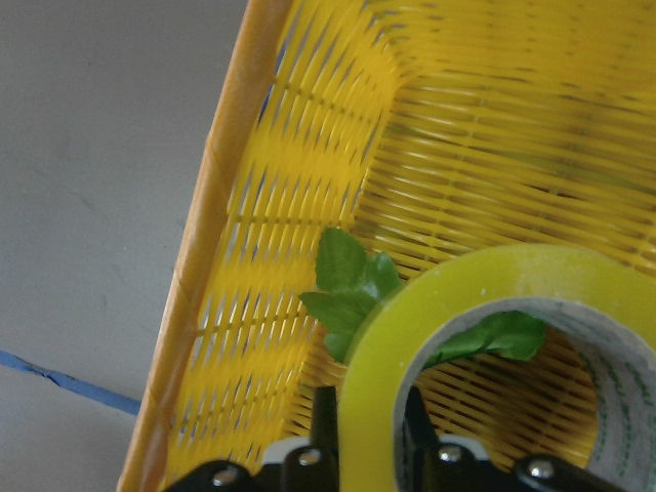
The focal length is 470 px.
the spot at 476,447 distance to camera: 11.8 cm
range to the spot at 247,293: 18.0 cm
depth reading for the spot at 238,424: 21.1 cm
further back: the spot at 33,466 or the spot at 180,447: The spot at 33,466
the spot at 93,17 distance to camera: 24.6 cm
